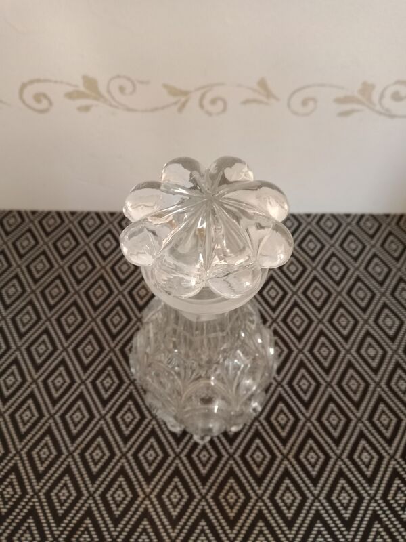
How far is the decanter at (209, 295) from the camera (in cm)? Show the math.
Edges: (194, 159), (203, 442)
Physical span ~ 17.6 cm
Apparent span = sqrt((203 - 194)**2 + (442 - 159)**2) = 283 px
Focal length ~ 420 px
Depth = focal length * physical span / apparent span = 420 * 17.6 / 283 = 26.1 cm
